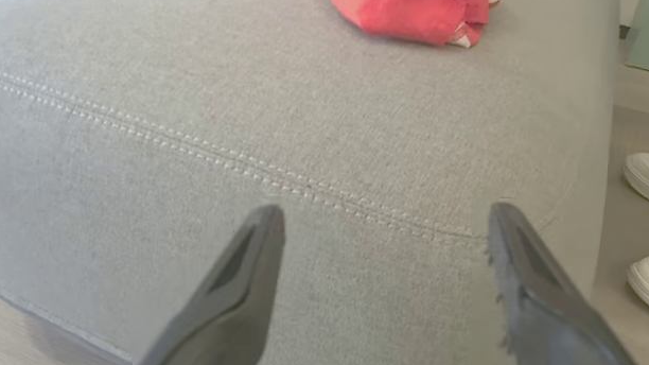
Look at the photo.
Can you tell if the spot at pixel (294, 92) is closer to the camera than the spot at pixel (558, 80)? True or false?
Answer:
true
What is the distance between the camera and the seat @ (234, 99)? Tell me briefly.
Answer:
339 millimeters.
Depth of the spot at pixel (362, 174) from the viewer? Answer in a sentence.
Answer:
It's roughly 300 millimeters from the lens.
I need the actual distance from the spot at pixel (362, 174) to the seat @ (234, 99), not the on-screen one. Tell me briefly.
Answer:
Best guess: 100 millimeters.
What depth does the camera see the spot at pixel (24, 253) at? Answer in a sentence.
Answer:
That's 440 millimeters.
